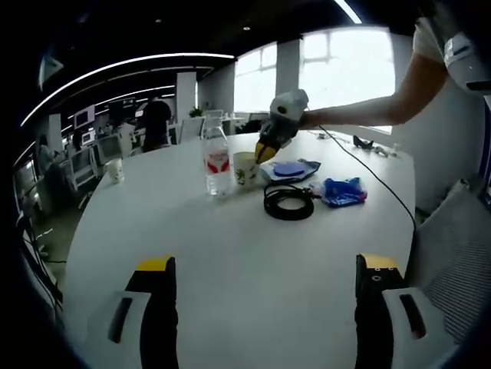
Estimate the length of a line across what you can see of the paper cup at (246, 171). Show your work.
True size: about 9.0 cm
Edge pixels: (246, 151), (246, 187)
Size in the image = 187 - 151 = 36 px
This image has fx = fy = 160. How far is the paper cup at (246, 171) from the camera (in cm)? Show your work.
Distance = focal length * true size / size in the image = 160 * 9.0 / 36 = 40.0 cm
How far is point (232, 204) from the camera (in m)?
0.342
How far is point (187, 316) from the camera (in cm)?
12.9
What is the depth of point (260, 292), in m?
0.169
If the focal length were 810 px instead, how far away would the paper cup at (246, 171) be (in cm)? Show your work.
Distance = focal length * true size / size in the image = 810 * 9.0 / 36 = 202.5 cm
